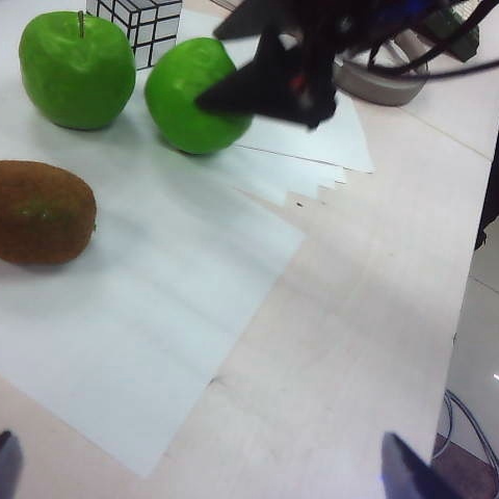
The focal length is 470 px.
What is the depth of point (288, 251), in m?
0.35
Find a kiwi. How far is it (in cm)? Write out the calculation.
Position in the image: (28, 212)
Opposite edges: (28, 161), (28, 263)
Apparent size = 263 - 161 = 102 px
True size: about 5.7 cm
Distance = focal length * true size / apparent size = 470 * 5.7 / 102 = 26.3 cm
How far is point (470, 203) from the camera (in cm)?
46.4
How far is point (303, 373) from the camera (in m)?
0.29
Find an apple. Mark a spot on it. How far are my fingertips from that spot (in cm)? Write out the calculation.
Where the fingertips would meet: pixel (197, 439), depth: about 9.5 cm
Apple: pixel (76, 56), depth: about 30.9 cm
Forward = object depth - fingertip depth = 30.9 - 9.5 = 21.4 cm
Right of the fingertips: about -10.0 cm
Down from the fingertips: about -16.4 cm
Total distance = sqrt(forward^2 + right^2 + down^2) = sqrt(21.4^2 + (-10.0)^2 + (-16.4)^2) = 28.8 cm
